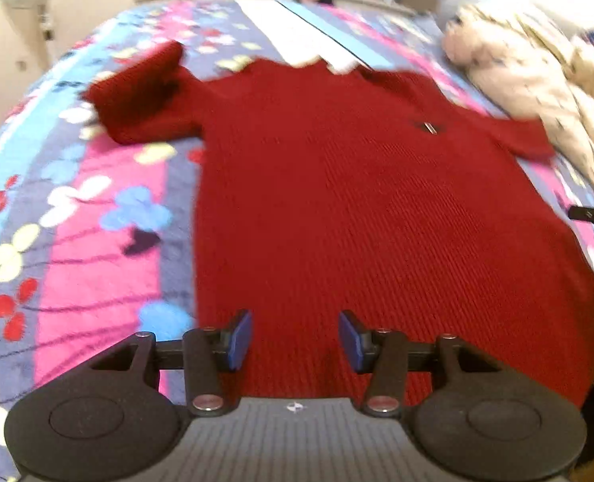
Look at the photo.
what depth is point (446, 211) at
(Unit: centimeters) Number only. 28.0
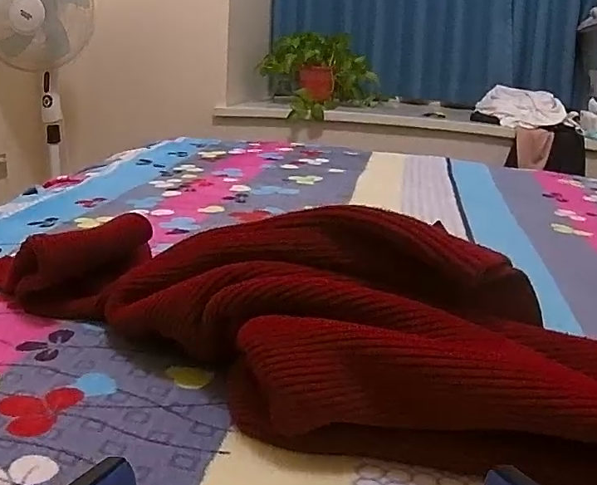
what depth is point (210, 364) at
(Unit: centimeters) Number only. 50.7
